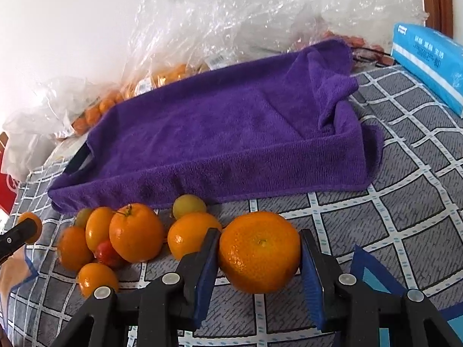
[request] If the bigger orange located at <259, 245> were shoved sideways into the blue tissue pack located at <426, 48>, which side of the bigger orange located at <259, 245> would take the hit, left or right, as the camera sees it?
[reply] Right.
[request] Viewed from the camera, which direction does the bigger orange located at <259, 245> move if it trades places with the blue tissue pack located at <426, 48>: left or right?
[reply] Right.
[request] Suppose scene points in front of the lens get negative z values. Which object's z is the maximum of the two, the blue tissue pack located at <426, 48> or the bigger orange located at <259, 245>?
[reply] The bigger orange.
